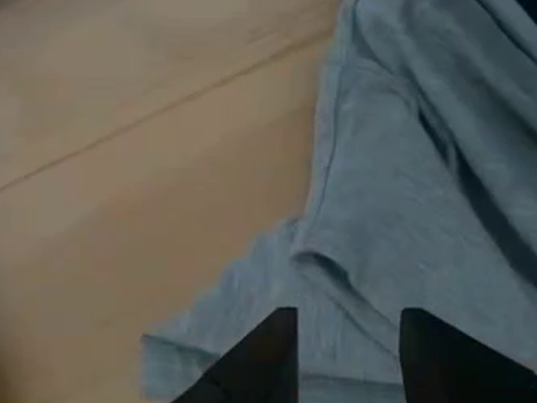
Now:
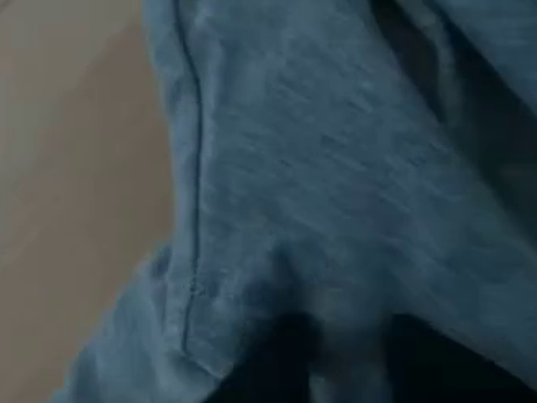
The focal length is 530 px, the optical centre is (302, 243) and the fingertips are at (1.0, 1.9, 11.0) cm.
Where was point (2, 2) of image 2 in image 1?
[216, 84]
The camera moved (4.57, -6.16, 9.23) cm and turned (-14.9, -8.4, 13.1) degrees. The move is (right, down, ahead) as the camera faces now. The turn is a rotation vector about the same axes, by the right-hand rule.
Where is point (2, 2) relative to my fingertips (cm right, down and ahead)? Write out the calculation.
Same point in image 1: (216, 84)
Lens distortion: small
With the camera's turn undone = (216, 84) rotated by (14.9, 8.4, -13.1) degrees = (235, -59)
Disparity in x = 235 - 2 = 233 px
Pixels from centre = 235 - 302 = -67 px
Depth = (focal length * move right - pixels from centre * move ahead) / disparity = (530 * 4.57 - (-67) * 9.23) / 233 = (2422.1 - (-618.41)) / 233 = 3040.51 / 233 = 13.0 cm
Right of the camera: about -7.5 cm
Down from the camera: about -6.0 cm
Offset = (right, down, depth) - fingertips = (-7.5, -6.0, 13.0) - (1.0, 1.9, 11.0) = (-8.5, -7.9, 2.0) cm
Is that point where the fingertips would close? no
